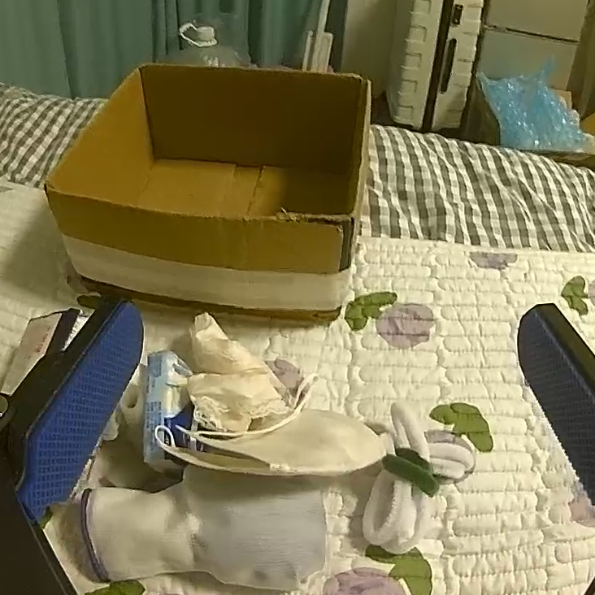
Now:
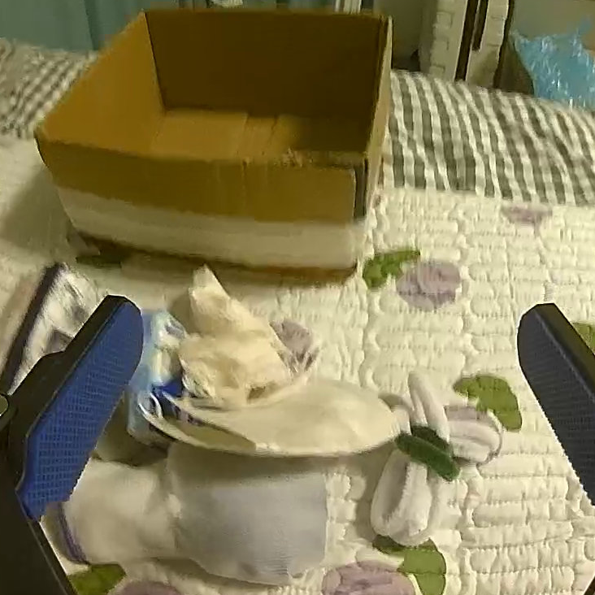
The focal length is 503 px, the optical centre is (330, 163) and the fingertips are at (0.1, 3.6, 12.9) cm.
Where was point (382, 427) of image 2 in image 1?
[371, 450]
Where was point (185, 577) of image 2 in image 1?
[199, 588]
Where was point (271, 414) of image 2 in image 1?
[272, 441]
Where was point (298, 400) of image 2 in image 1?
[295, 428]
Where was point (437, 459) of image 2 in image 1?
[419, 477]
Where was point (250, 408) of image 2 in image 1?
[252, 436]
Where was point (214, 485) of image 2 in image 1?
[225, 504]
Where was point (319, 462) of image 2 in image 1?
[318, 481]
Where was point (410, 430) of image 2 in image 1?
[394, 452]
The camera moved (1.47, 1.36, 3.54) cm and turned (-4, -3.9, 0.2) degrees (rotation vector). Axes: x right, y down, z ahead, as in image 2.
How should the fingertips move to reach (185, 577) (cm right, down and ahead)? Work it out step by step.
Same point in image 1: (199, 588)
Lens distortion: noticeable, but triangulation still works here
Corrected for the turn = (199, 588) rotated by (4, 3.9, -0.2) degrees = (242, 526)
Disparity in x = 242 − 185 = 57 px
Pixels from centre = 242 − 330 = -88 px
Depth = (focal length × move right − pixels from centre × move ahead) / disparity = (503 × 1.47 − (-88) × 3.54) / 57 = (739.41 − (-311.52)) / 57 = 1050.93 / 57 = 18.4 cm
Right of the camera ≈ -7.4 cm
Down from the camera ≈ 21.2 cm
From the fingertips = (right, down, depth) − fingertips = (-7.4, 21.2, 18.4) − (0.1, 3.6, 12.9) = (-7.5, 17.6, 5.5) cm
Between the fingers? no
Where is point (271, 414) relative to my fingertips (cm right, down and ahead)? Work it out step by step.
Same point in image 1: (272, 441)
Lens distortion: noticeable, but triangulation still works here
Corrected for the turn = (272, 441) rotated by (4, 3.9, -0.2) degrees = (309, 396)
Disparity in x = 309 − 271 = 38 px
Pixels from centre = 309 − 330 = -21 px
Depth = (focal length × move right − pixels from centre × move ahead) / disparity = (503 × 1.47 − (-21) × 3.54) / 38 = (739.41 − (-74.34)) / 38 = 813.75 / 38 = 21.4 cm
Right of the camera ≈ -2.8 cm
Down from the camera ≈ 11.8 cm
From the fingertips = (right, down, depth) − fingertips = (-2.8, 11.8, 21.4) − (0.1, 3.6, 12.9) = (-2.9, 8.2, 8.5) cm
Between the fingers? no
